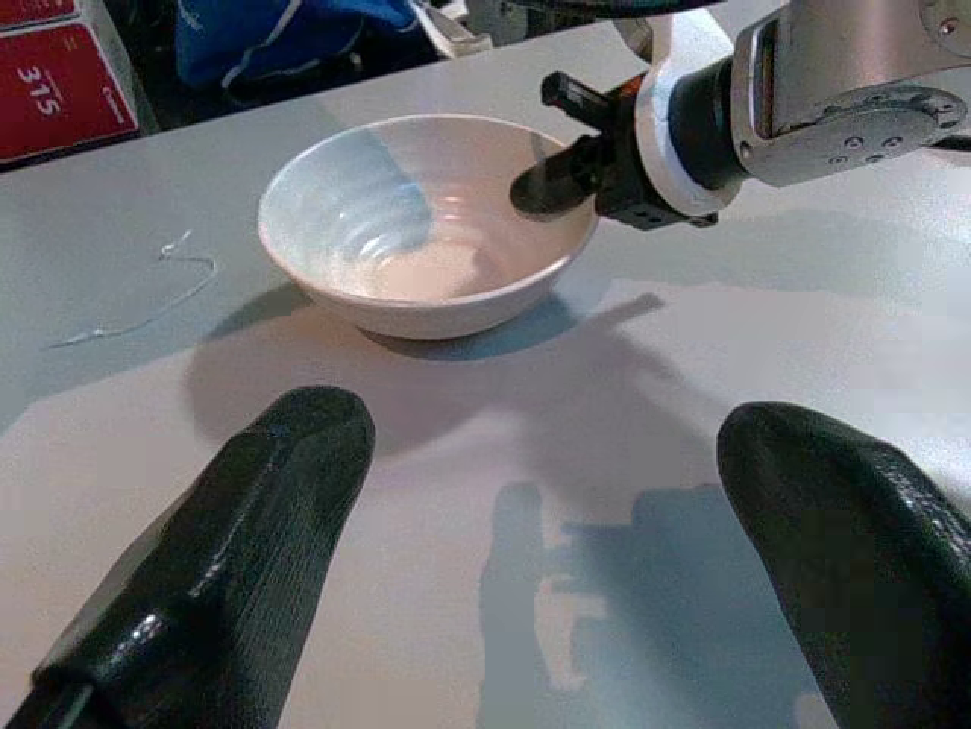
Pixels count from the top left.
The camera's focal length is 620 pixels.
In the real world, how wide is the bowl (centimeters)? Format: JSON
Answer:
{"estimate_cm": 15.3}
